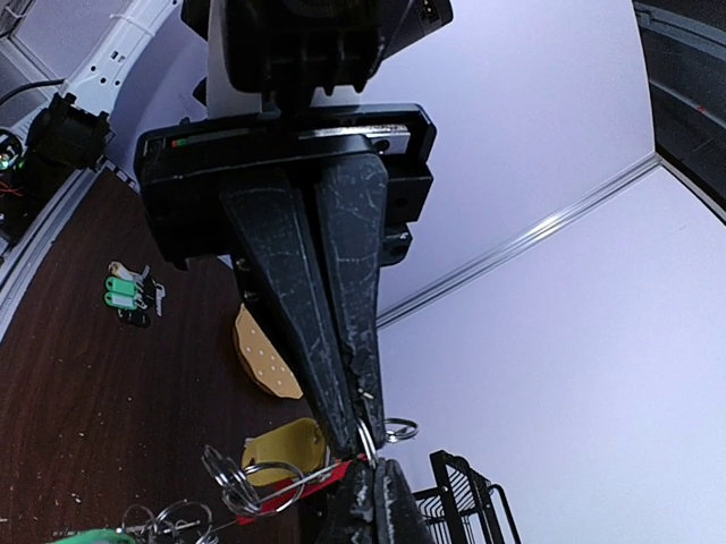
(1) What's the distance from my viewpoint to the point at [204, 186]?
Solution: 0.099 m
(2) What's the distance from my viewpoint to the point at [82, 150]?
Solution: 0.323 m
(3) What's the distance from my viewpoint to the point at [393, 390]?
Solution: 0.847 m
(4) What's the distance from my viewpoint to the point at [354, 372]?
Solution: 0.093 m
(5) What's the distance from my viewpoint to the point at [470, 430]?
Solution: 0.701 m
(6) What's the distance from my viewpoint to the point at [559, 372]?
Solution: 0.668 m
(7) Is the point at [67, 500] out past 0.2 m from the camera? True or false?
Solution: True
